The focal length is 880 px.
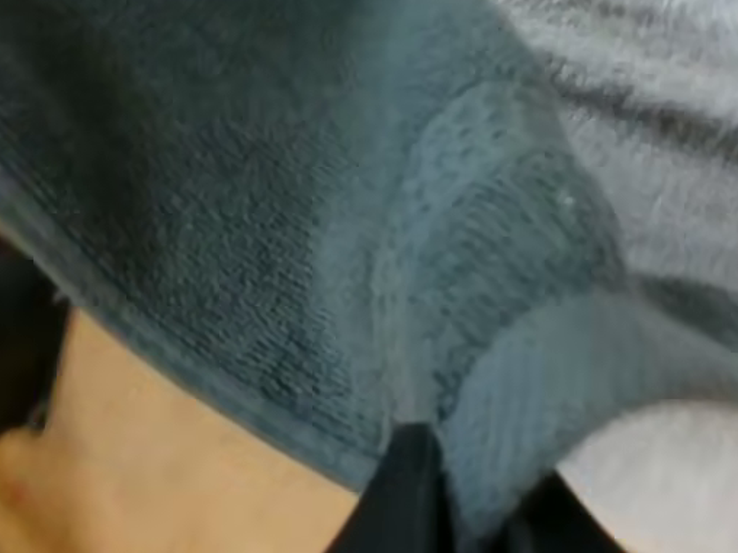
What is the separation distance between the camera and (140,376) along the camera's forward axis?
1.394ft

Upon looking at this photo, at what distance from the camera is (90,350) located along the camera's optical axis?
1.448ft

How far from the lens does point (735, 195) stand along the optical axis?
277mm

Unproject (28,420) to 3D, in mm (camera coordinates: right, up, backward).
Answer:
(-175, -74, -468)

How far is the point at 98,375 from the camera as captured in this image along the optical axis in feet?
1.442

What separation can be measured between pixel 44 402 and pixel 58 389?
1.4cm

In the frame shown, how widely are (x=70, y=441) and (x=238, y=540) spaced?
0.113 metres

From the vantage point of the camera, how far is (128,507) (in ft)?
1.428

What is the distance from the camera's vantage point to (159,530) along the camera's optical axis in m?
0.425

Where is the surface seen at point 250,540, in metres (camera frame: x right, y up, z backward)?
(-0.052, -0.117, -0.394)

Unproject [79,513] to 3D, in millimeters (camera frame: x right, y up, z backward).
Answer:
(-146, -120, -455)

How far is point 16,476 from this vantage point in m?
0.479

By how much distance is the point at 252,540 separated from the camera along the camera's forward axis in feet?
1.293

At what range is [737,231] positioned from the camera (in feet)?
0.913
